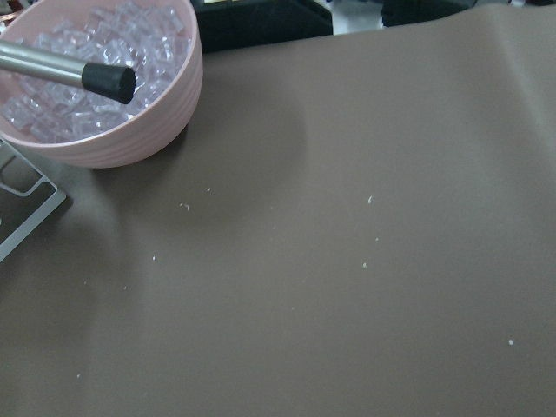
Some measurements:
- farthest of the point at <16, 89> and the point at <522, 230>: the point at <16, 89>
